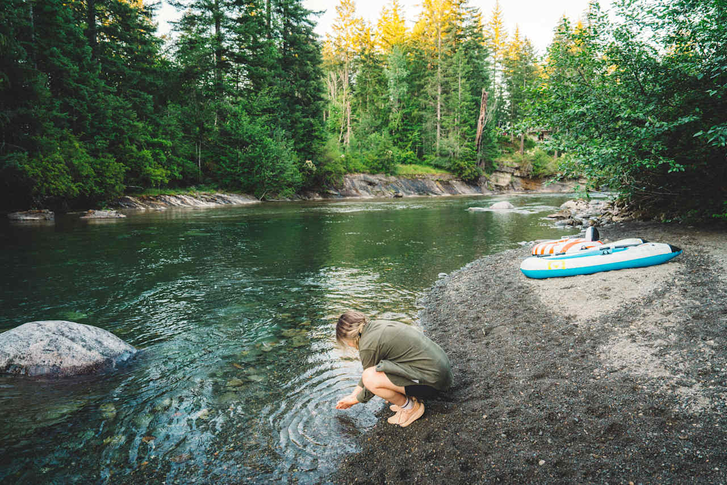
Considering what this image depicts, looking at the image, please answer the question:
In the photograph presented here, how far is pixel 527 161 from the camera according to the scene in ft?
196

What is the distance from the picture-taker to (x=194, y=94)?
133 feet

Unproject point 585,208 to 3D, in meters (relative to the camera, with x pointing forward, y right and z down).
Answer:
(23.92, 13.75, -2.10)

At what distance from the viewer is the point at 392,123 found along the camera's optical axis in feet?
194

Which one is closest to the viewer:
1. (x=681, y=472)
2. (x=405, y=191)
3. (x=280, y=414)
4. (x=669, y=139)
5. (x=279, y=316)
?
(x=681, y=472)

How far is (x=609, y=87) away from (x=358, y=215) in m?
17.8

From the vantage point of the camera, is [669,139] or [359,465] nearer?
[359,465]

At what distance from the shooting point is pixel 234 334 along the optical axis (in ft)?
22.5

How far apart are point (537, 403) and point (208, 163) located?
42.9 metres

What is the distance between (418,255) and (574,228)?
8.79 m

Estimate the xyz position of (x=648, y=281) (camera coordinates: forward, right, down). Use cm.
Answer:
(672, 496, 69)

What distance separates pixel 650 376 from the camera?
4.11m

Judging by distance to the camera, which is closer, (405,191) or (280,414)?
(280,414)

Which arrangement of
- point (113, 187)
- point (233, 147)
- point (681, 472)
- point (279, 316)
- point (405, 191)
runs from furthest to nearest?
point (405, 191), point (233, 147), point (113, 187), point (279, 316), point (681, 472)

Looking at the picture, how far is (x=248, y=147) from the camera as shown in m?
39.2

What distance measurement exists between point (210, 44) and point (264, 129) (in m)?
10.2

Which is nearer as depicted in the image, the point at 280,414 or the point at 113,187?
the point at 280,414

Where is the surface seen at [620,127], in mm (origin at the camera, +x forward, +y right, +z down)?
(9711, 6468, -2894)

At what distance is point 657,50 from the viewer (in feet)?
33.3

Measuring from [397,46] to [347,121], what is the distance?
45.7 ft

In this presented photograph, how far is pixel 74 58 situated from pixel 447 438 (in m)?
38.1

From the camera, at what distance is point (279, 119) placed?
141 feet

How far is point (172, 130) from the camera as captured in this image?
37.4m
